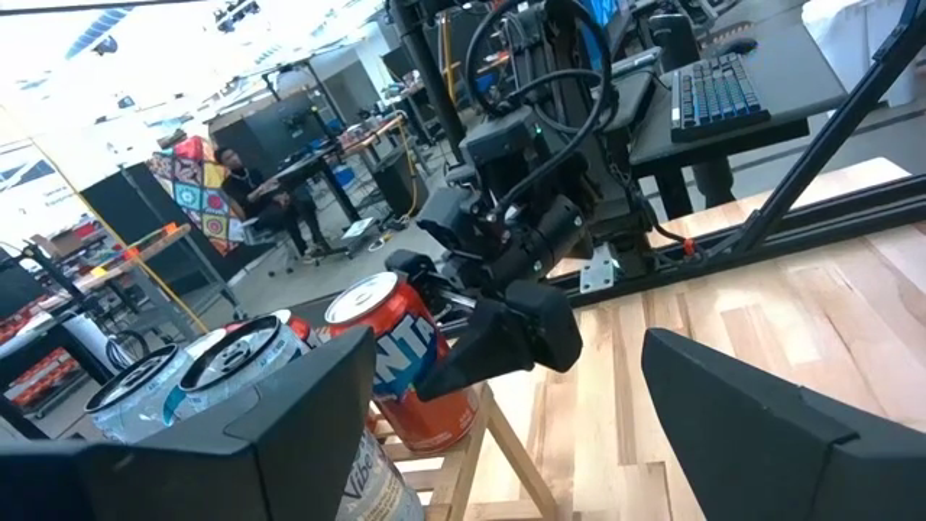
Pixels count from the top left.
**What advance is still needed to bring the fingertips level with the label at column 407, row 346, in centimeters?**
~16.7 cm.

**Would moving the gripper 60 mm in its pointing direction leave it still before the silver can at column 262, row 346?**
Yep.

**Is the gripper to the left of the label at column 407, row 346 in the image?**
Nope.

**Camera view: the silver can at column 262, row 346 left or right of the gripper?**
Left.

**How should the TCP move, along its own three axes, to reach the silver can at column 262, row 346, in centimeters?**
10.6 cm left, 5.5 cm down and 9.4 cm forward.

